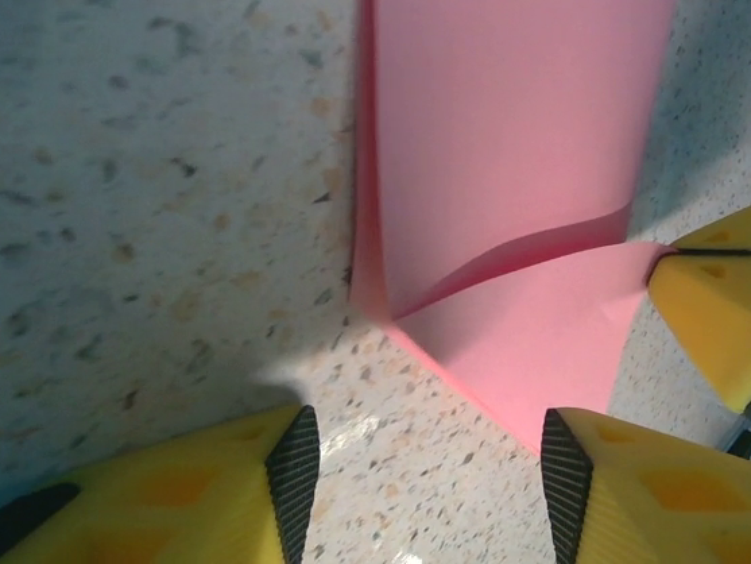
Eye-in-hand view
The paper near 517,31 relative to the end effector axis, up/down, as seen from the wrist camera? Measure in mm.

63 mm up.

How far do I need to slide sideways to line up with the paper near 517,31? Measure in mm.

16 mm right.

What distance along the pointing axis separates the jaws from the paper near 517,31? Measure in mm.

Around 40 mm.

